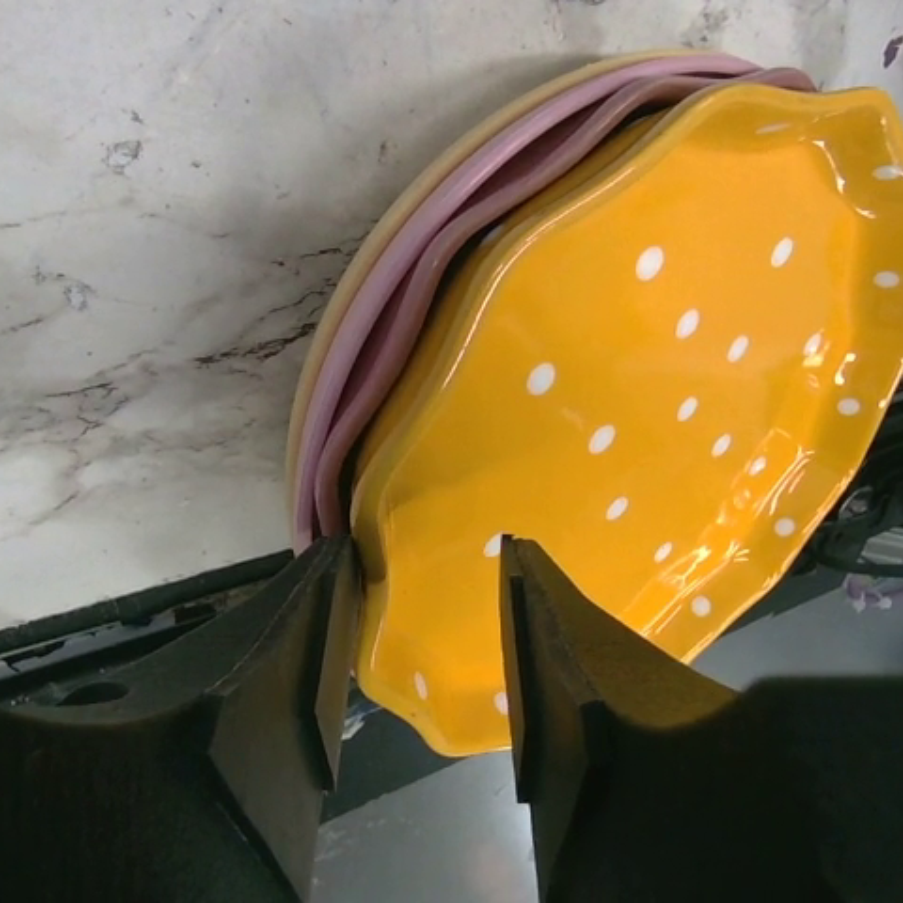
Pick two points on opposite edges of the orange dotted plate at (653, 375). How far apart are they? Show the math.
Actual size ≈ 17.4 cm
Edges: (407, 718), (862, 88)
Apparent size = √((862 - 407)² + (718 - 88)²) = 777 px
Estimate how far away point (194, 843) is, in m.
0.063
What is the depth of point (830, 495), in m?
0.252
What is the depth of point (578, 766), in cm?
6.2
